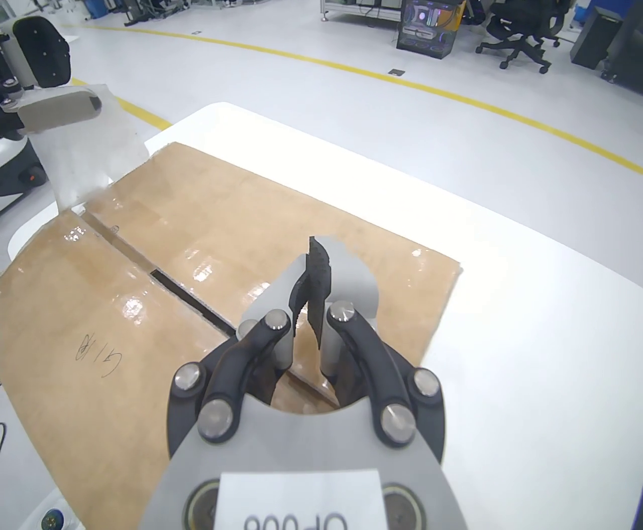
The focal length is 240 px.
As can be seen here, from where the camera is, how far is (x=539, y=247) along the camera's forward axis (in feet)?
1.113

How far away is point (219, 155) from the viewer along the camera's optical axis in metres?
0.508

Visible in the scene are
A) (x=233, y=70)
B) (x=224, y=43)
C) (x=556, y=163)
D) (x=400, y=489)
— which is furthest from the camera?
(x=224, y=43)

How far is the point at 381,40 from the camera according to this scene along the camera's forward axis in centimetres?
226.6

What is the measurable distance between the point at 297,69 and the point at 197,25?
7.313 feet

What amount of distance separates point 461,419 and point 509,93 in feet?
7.958

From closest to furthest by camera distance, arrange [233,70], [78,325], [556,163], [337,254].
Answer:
[337,254] → [78,325] → [556,163] → [233,70]

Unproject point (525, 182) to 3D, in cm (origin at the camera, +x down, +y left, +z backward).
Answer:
(-40.2, -114.8, -121.2)

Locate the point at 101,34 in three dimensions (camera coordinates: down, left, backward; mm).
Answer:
(-3594, 3362, -3428)

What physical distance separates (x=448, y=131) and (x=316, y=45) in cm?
177.0

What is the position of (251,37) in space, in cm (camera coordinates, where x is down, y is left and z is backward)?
(-247.2, 66.7, -255.9)

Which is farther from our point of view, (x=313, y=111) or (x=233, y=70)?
(x=233, y=70)

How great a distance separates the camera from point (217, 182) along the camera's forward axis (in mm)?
221

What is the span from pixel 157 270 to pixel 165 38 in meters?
4.276

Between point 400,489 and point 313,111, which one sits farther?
point 313,111

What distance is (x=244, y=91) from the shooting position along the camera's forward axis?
190.4cm

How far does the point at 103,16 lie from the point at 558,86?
24.671ft

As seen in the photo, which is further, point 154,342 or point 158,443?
point 154,342

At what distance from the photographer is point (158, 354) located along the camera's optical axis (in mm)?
143

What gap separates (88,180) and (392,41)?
3068 millimetres

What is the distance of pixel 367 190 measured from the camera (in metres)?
0.423

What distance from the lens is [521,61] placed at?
1954mm

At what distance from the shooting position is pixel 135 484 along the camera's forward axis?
110 millimetres
